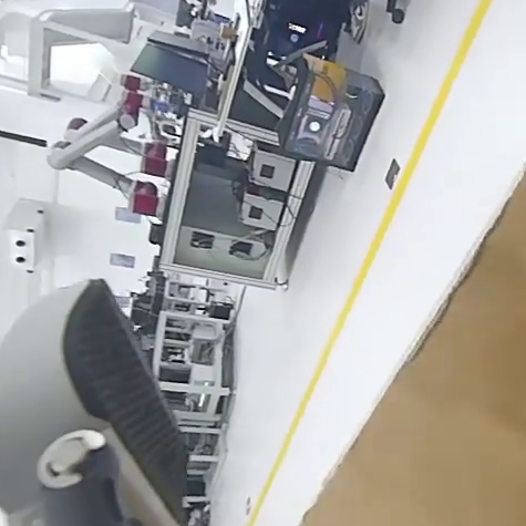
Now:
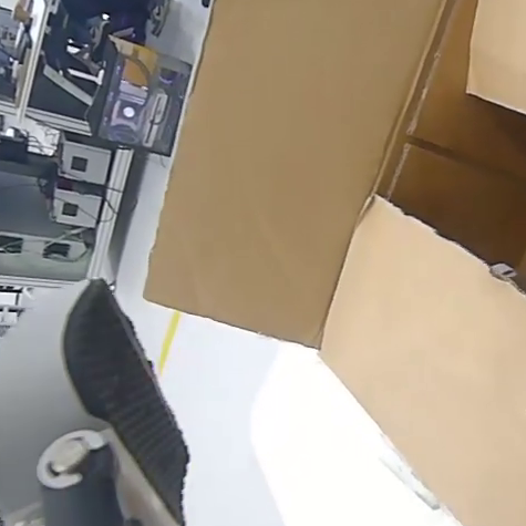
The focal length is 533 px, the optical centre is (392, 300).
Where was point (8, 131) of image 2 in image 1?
[212, 135]
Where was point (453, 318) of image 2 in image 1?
out of view
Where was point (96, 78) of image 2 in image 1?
[288, 93]
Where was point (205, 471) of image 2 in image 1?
hidden
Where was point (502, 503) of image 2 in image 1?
out of view
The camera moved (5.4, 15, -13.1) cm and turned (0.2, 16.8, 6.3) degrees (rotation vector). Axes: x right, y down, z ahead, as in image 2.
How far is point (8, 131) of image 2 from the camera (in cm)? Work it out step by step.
Match in image 1: (212, 135)
Lens distortion: too large to triangulate
Estimated depth: about 335.6 cm
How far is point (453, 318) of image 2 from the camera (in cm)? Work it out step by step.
Match in image 1: out of view, so can't triangulate
Estimated depth: about 26.8 cm
